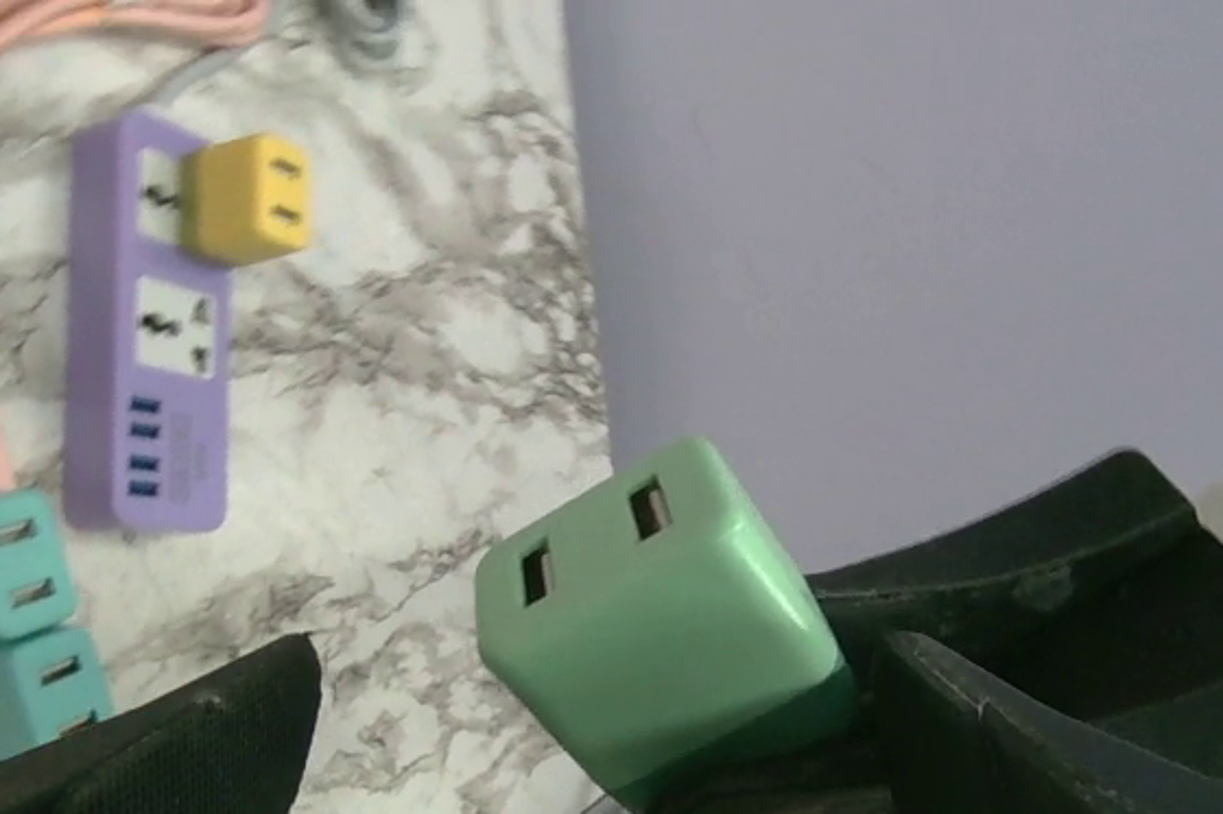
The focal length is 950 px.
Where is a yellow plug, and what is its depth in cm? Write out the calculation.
Location: (250, 173)
Endpoints: (245, 138), (245, 265)
Size in the image = 265 − 138 = 127 px
True size ≈ 4.6 cm
Depth = focal length × true size ÷ size in the image = 950 × 4.6 ÷ 127 = 34.4 cm
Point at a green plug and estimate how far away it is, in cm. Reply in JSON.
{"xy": [656, 638], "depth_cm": 12.0}
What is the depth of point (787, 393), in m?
0.71
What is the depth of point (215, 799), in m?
0.11
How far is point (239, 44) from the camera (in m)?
0.43
